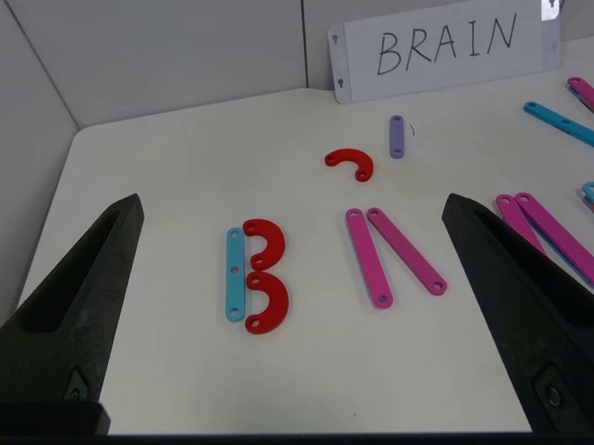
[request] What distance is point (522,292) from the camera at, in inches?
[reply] 3.5 in
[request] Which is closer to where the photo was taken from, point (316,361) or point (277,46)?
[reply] point (316,361)
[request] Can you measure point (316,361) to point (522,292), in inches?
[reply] 12.0 in
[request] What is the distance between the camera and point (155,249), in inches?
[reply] 18.4 in
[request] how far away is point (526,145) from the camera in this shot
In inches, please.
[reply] 20.2 in
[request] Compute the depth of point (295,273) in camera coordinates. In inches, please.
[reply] 16.9 in
